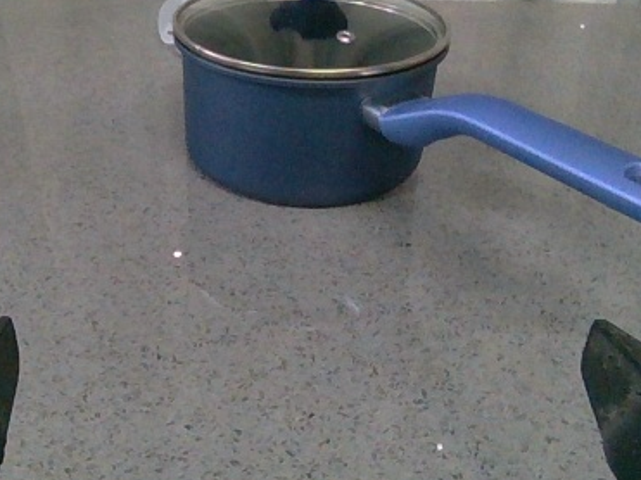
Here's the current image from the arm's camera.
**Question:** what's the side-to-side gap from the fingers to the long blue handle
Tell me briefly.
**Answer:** It comes to 0.119 metres to the right.

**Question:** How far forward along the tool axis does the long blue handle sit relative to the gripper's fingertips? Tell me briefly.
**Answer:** Approximately 0.168 metres.

